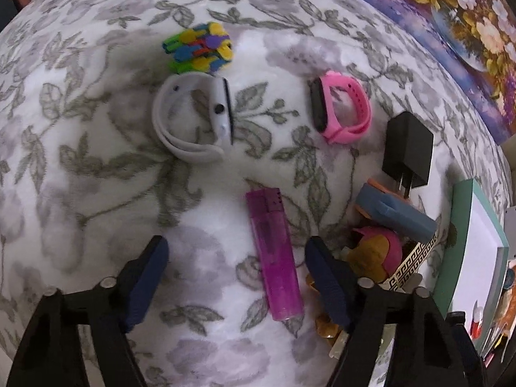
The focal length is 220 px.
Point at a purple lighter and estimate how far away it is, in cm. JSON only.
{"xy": [270, 228], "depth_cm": 12.0}
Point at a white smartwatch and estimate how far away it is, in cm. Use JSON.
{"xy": [175, 87], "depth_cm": 13.0}
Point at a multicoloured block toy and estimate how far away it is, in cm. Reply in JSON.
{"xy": [203, 48], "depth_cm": 12.0}
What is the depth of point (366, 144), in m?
0.15
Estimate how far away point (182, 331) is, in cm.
11.0
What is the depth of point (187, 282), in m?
0.12
